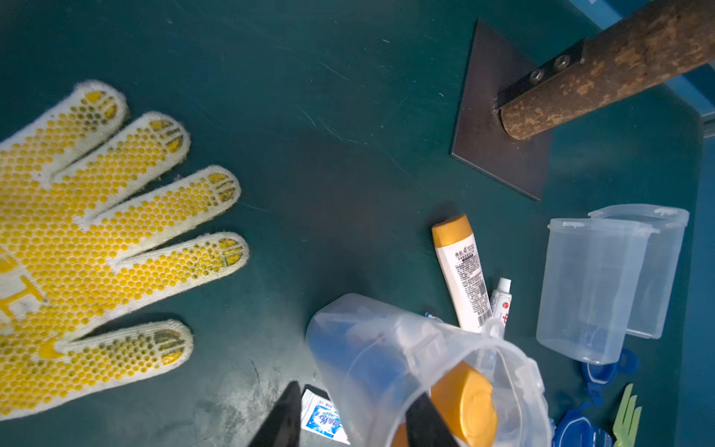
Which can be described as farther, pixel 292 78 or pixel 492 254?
pixel 492 254

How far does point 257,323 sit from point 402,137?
0.632 feet

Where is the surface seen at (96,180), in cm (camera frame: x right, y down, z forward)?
(-15.3, -3.6, 15.0)

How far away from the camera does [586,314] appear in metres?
0.27

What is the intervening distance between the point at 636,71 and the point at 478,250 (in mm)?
164

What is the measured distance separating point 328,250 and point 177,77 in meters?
0.15

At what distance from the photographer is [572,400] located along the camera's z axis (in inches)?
13.34

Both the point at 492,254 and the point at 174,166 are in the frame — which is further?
the point at 492,254

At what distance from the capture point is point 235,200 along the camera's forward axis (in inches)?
7.03

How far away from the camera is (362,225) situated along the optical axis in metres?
0.22

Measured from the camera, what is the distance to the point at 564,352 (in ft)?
0.93

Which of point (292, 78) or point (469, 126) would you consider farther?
point (469, 126)

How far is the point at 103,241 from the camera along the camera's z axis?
152 millimetres

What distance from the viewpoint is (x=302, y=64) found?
19.7cm

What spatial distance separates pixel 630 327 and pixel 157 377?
46.9 centimetres

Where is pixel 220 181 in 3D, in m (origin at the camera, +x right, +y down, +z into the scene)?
(-0.091, -0.040, 0.173)

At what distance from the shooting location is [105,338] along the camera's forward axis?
15.3 cm

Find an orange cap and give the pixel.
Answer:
(464, 402)
